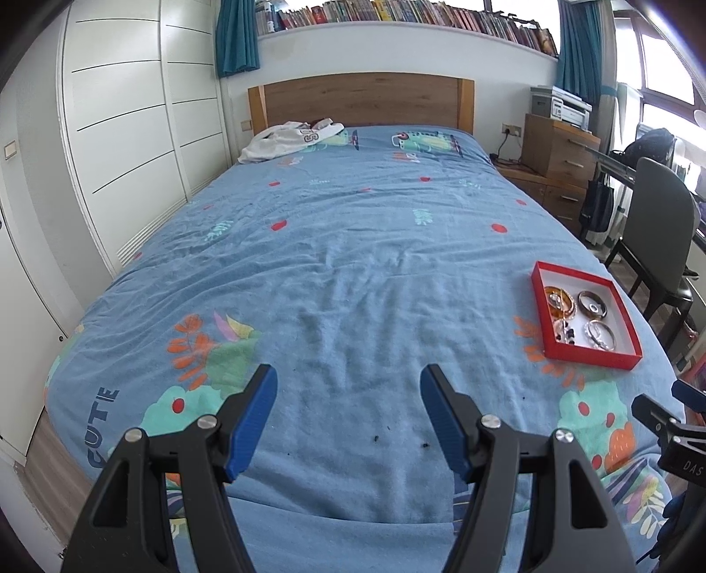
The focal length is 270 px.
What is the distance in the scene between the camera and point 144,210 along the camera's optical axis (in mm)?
1008

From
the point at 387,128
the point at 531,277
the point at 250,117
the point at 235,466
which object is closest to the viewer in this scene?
the point at 235,466

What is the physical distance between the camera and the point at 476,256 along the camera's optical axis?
1.631 feet

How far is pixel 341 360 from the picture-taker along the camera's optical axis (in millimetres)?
346

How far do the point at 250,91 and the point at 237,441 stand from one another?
83.85 inches

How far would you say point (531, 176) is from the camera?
1.35m

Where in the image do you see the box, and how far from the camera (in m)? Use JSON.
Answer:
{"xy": [582, 318], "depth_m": 0.353}

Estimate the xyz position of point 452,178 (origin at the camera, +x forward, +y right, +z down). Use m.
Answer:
(0.895, 0.387, -0.443)

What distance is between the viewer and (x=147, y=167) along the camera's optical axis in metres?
0.96

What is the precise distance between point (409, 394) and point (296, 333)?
179mm

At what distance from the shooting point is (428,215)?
0.65 metres

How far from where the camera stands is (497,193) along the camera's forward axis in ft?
2.66

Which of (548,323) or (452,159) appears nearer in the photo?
(548,323)

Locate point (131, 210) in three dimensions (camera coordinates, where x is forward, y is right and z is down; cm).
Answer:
(91.8, -102.4, -40.7)

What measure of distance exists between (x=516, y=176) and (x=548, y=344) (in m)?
1.57

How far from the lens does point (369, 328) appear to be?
381 mm

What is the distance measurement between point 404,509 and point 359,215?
1.969 feet

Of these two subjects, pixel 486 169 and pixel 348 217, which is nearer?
pixel 348 217
